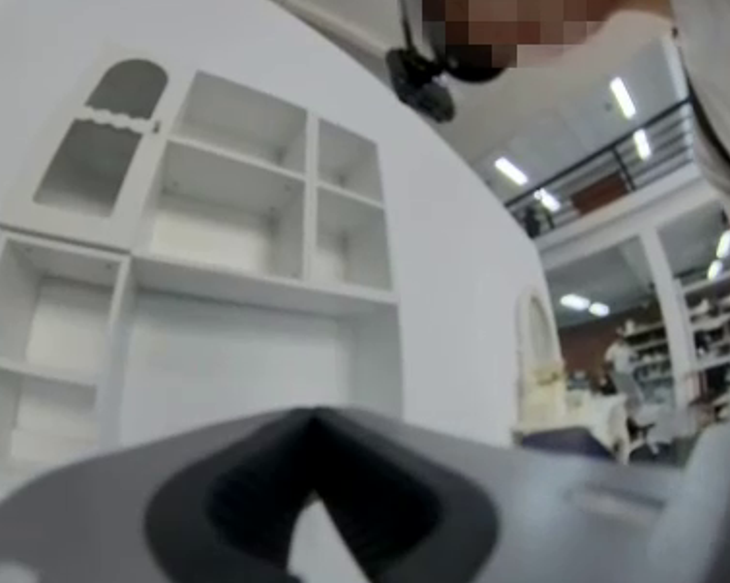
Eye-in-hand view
point (x=173, y=409) camera range:
61.1 centimeters
point (x=560, y=192) camera range:
519.7 centimeters
point (x=188, y=103) camera range:
71.5 centimeters
point (x=378, y=266) camera range:
90.3 centimeters
point (x=473, y=219) camera range:
179.0 centimeters
